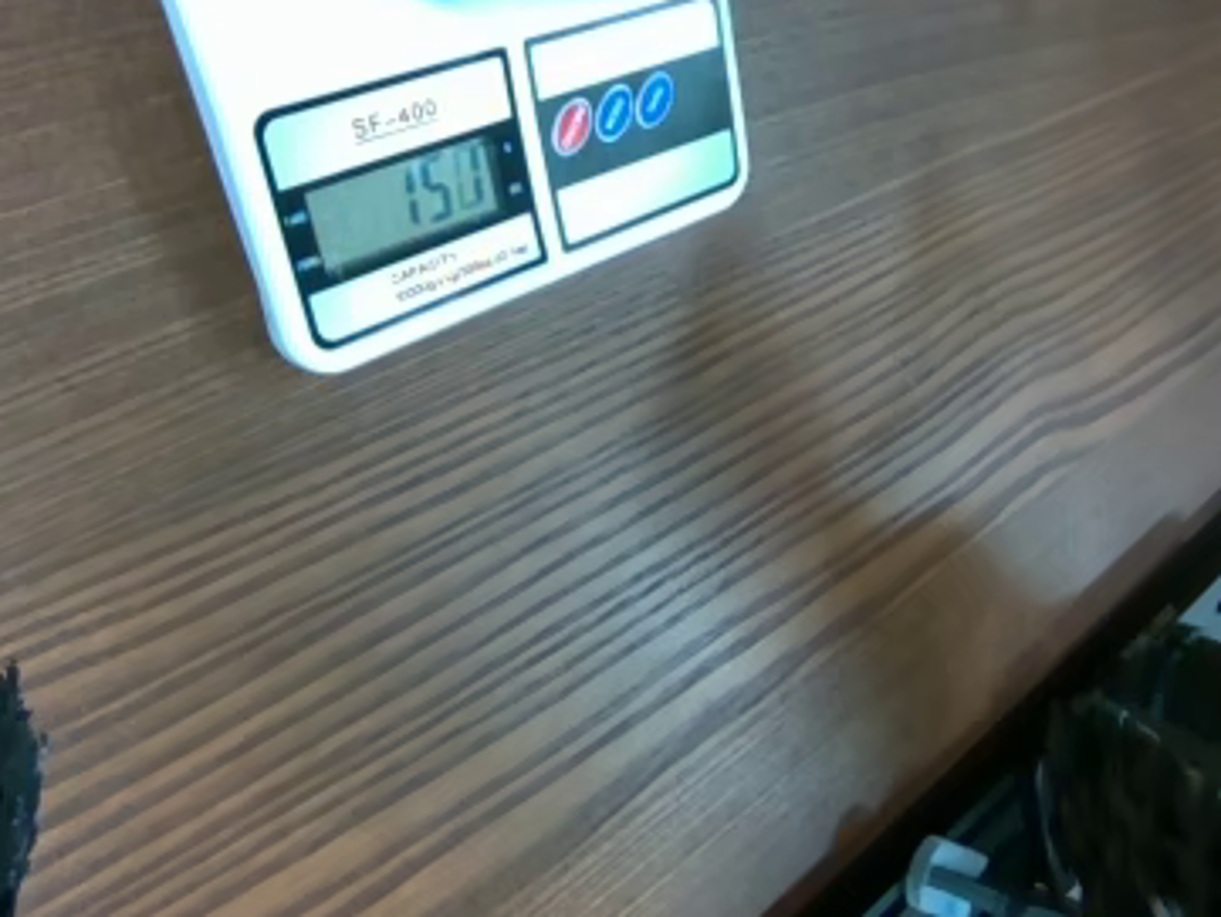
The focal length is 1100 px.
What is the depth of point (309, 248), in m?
0.25
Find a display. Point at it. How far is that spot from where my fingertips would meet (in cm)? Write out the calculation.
Where the fingertips would meet: at (558, 747), depth ≈ 9.5 cm
Display: at (427, 197), depth ≈ 26.2 cm
Ahead = object depth − fingertip depth = 26.2 − 9.5 = 16.7 cm
Right of the fingertips ≈ -3.3 cm
Down from the fingertips ≈ -7.2 cm
Total distance = √(ahead² + right² + down²) = √(16.7² + (-3.3)² + (-7.2)²) = 18.5 cm
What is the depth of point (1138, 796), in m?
0.09
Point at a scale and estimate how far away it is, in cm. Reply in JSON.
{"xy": [475, 133], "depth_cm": 26.6}
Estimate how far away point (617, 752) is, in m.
0.33
